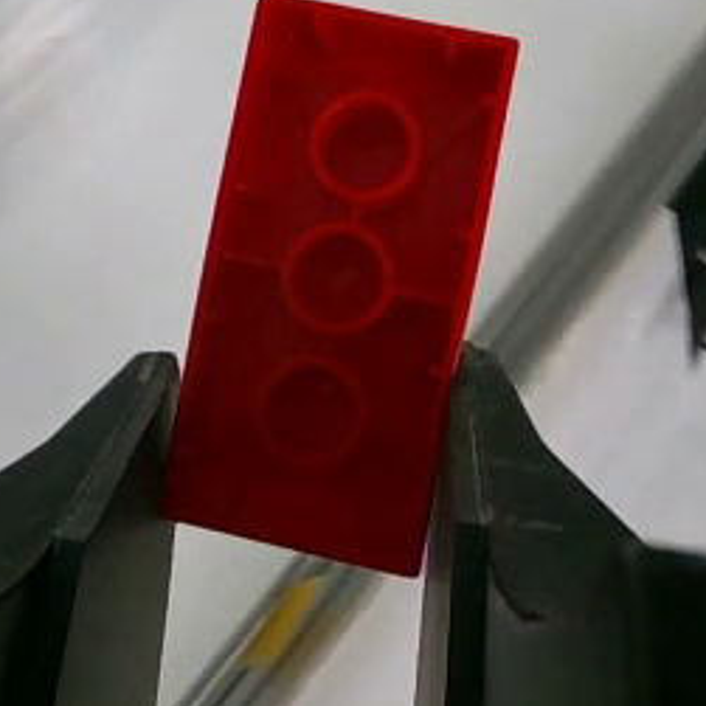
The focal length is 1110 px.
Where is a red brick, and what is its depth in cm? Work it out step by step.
Position in the image: (347, 265)
Edges: (206, 257), (469, 309)
Apparent size = √((469 − 206)² + (309 − 257)²) = 268 px
Physical size ≈ 3.2 cm
Distance = focal length × physical size / apparent size = 1110 × 3.2 / 268 = 13.3 cm
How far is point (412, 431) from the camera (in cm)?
12.9
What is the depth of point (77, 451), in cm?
10.7
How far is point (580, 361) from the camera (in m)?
0.487
